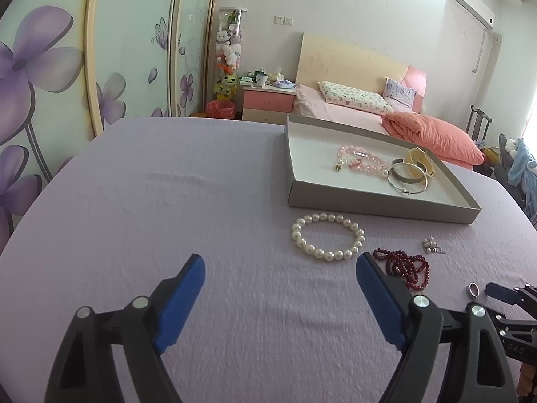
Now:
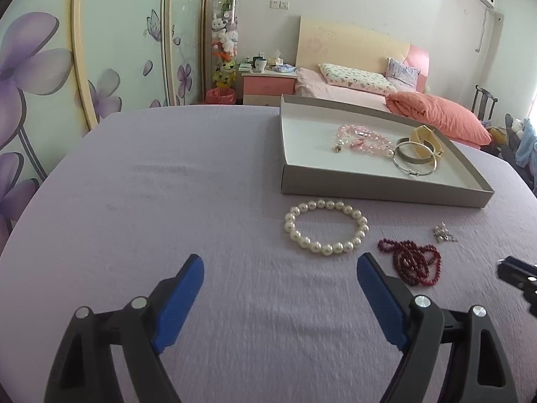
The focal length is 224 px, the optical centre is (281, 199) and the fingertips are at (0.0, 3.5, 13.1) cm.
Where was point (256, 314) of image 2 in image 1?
[268, 310]
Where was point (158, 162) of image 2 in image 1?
[172, 172]
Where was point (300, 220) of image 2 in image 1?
[305, 230]
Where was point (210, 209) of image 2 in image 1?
[224, 218]
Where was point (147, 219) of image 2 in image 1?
[163, 226]
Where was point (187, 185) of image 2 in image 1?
[201, 196]
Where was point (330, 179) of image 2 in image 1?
[331, 195]
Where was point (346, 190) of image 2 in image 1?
[345, 205]
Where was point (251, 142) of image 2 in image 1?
[259, 158]
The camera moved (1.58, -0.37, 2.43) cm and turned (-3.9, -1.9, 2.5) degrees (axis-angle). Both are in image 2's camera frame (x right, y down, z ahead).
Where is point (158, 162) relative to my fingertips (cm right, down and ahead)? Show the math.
In image 1: (172, 172)
Lens distortion: too large to triangulate
Estimated depth ≈ 24.0 cm
Right of the camera ≈ -14.9 cm
Down from the camera ≈ -4.5 cm
Offset = (right, down, depth) - fingertips = (-14.9, -4.5, 24.0) - (0.0, 3.5, 13.1) = (-14.9, -8.0, 10.9) cm
Would the fingertips close on that exact spot? no
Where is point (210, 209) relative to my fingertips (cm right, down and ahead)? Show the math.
In image 1: (224, 218)
Lens distortion: small
With the camera's turn undone = (224, 218) rotated by (3.9, 1.9, -2.5) degrees = (233, 205)
Disparity in x = 233 - 210 = 23 px
Pixels from centre = 233 - 281 = -48 px
Depth = (focal length · move right - pixels from centre · move ahead) / disparity = (224 · 1.58 - (-48) · 2.43) / 23 = (353.92 - (-116.64)) / 23 = 470.56 / 23 = 20.5 cm
Right of the camera ≈ -6.7 cm
Down from the camera ≈ 0.9 cm
Offset = (right, down, depth) - fingertips = (-6.7, 0.9, 20.5) - (0.0, 3.5, 13.1) = (-6.7, -2.6, 7.4) cm
Would the fingertips close on that exact spot? no
